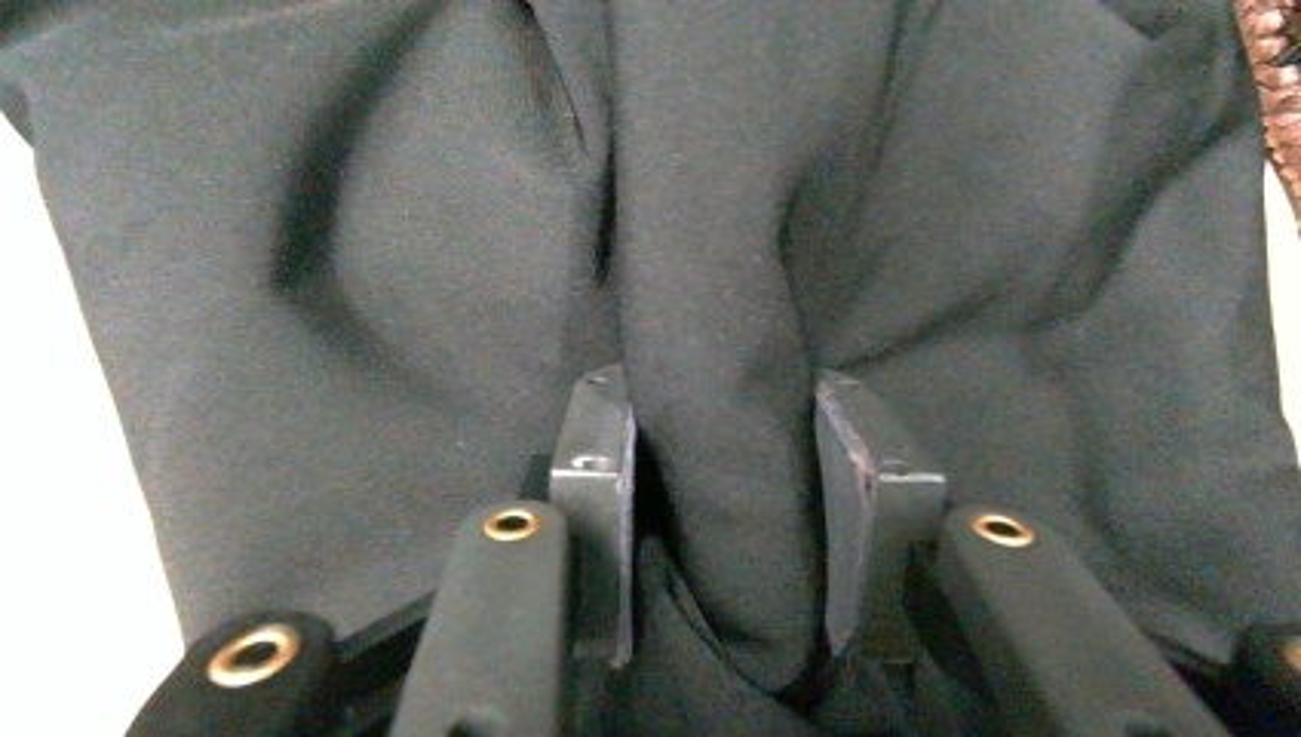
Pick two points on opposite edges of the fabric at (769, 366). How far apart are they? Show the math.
Real size ≈ 17.2 cm
Opposite edges: (105, 366), (1271, 366)
Size in the image = 1271 − 105 = 1166 px
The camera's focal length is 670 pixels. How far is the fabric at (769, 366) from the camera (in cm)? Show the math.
Depth = focal length × real size ÷ size in the image = 670 × 17.2 ÷ 1166 = 9.9 cm
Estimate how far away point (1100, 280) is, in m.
0.10
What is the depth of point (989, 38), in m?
0.10
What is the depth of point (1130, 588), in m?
0.09
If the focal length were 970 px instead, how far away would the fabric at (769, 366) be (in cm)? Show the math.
Depth = focal length × real size ÷ size in the image = 970 × 17.2 ÷ 1166 = 14.3 cm
